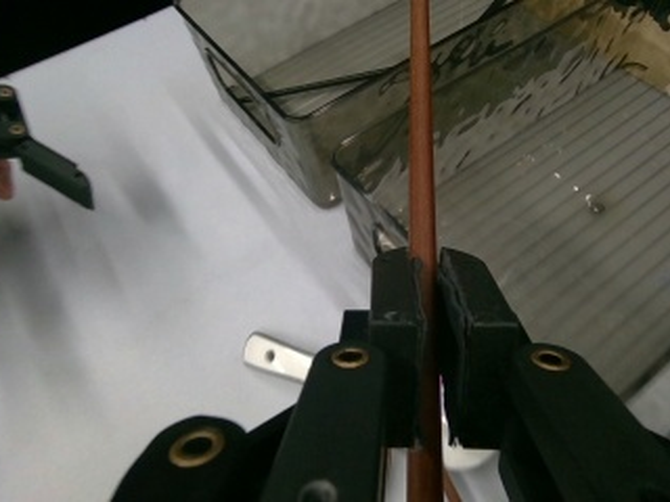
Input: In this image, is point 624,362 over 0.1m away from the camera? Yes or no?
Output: Yes.
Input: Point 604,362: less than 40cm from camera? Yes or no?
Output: Yes.
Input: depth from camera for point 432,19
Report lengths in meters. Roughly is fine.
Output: 0.37m.
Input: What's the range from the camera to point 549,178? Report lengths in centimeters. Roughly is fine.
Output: 27cm.
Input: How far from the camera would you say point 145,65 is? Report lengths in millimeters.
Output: 403mm.
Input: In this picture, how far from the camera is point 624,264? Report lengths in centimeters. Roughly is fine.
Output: 23cm.
